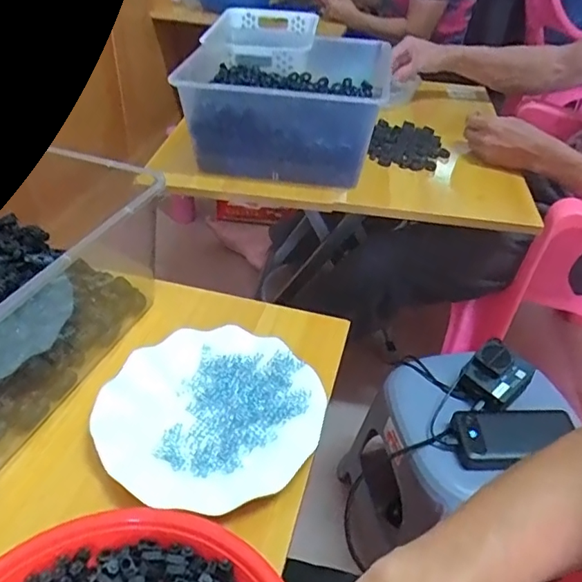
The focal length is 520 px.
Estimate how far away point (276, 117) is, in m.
0.78
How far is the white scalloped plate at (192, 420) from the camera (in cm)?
44.9
